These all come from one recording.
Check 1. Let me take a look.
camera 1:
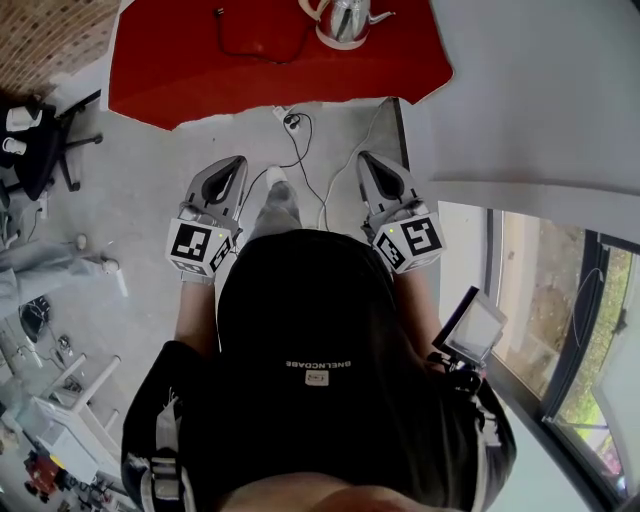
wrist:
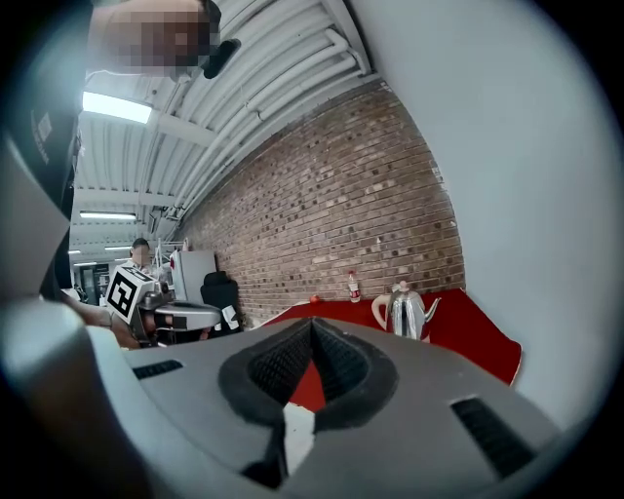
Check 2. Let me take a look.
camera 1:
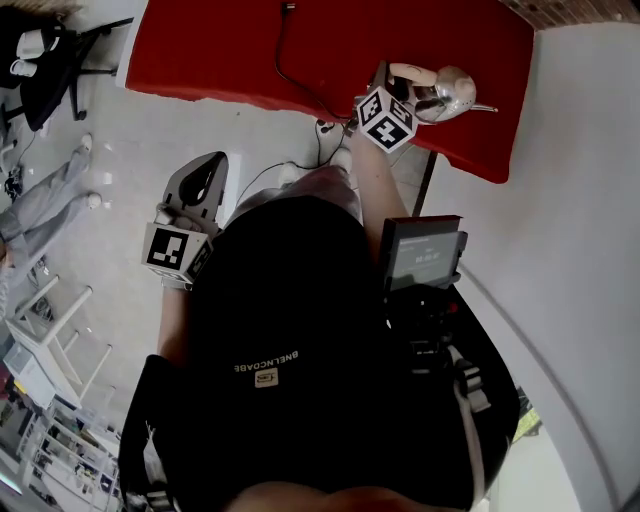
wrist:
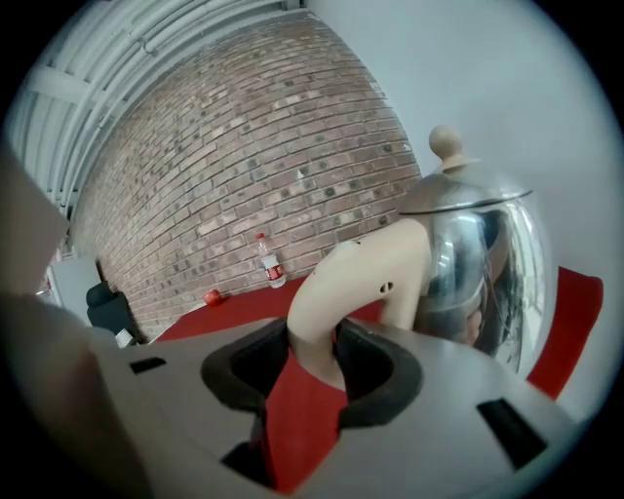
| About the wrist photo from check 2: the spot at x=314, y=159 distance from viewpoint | 0.543 m. |
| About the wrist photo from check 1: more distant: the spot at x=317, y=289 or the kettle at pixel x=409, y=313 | The spot at x=317, y=289. |
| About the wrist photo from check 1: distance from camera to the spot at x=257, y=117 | 1.098 m. |
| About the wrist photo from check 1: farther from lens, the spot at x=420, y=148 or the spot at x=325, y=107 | The spot at x=325, y=107. |
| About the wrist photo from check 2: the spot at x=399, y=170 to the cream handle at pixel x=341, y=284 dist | 0.682 m. |
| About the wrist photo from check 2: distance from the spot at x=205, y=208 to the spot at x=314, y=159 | 0.525 m. |
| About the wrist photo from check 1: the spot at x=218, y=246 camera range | 1.953 m. |
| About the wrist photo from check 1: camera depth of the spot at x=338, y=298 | 1.102 m. |
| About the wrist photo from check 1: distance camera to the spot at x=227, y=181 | 1.822 m. |
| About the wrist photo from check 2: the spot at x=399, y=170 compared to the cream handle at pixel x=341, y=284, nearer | The cream handle at pixel x=341, y=284. |
